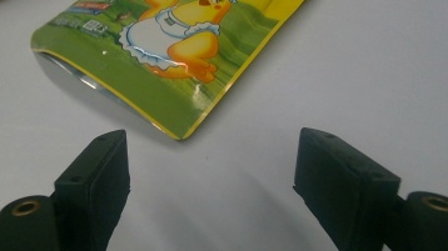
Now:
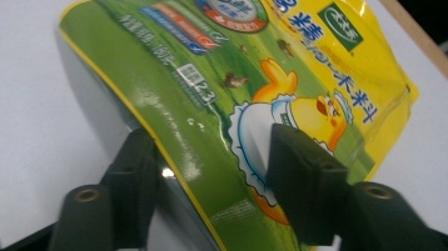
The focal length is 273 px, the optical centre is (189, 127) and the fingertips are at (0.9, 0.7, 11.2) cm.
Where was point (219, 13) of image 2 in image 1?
out of view
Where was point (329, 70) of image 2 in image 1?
out of view
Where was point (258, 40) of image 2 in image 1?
out of view
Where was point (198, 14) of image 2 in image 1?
out of view
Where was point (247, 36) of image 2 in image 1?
out of view
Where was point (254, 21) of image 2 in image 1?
out of view
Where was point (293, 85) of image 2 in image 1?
[175, 0]
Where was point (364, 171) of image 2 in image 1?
[266, 29]
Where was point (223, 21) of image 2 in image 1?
out of view
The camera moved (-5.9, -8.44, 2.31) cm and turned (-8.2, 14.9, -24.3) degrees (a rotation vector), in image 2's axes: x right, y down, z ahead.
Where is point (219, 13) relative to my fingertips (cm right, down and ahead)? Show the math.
Match in image 1: out of view, so can't triangulate
Depth ≈ 13.0 cm
Right of the camera = (x - centre x) · depth / focal length = (219 - 189) · 13.0 / 273 = 1.4 cm
Down from the camera = (y - centre y) · depth / focal length = (13 - 127) · 13.0 / 273 = -5.4 cm
From the fingertips = (right, down, depth) - fingertips = (1.4, -5.4, 13.0) - (0.9, 0.7, 11.2) = (0.5, -6.1, 1.8) cm
Is that point where the fingertips would close? no
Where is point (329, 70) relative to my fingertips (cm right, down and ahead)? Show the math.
Match in image 1: out of view, so can't triangulate
Depth ≈ 14.1 cm
Right of the camera = (x - centre x) · depth / focal length = (329 - 189) · 14.1 / 273 = 7.2 cm
Down from the camera = (y - centre y) · depth / focal length = (70 - 127) · 14.1 / 273 = -2.9 cm
From the fingertips = (right, down, depth) - fingertips = (7.2, -2.9, 14.1) - (0.9, 0.7, 11.2) = (6.3, -3.6, 2.9) cm
Is that point where the fingertips would close? no
